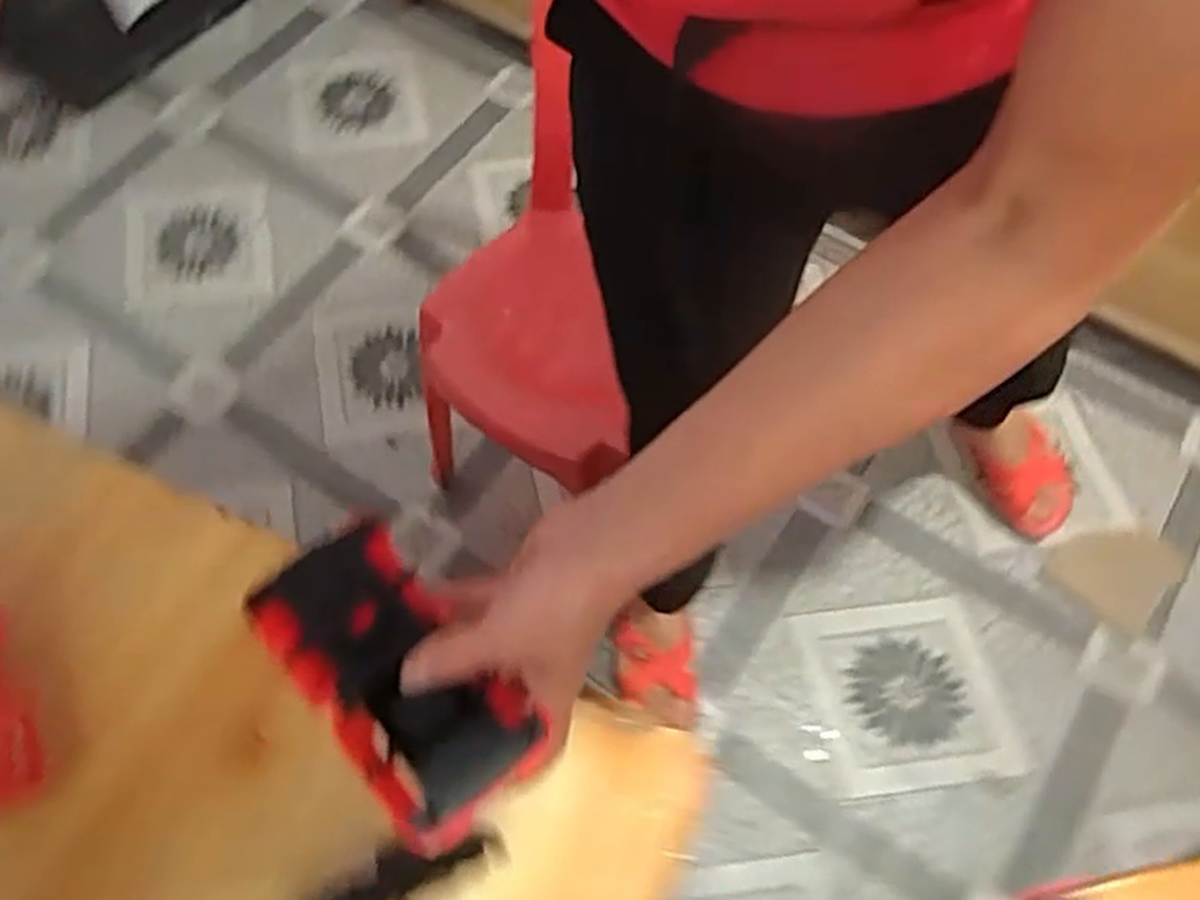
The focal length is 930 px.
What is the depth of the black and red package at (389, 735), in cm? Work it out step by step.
Endpoints: (281, 567), (469, 827)
Real span ≈ 15.4 cm
Apparent span = √((469 − 281)² + (827 − 567)²) = 321 px
Depth = focal length × real span / apparent span = 930 × 15.4 / 321 = 44.6 cm
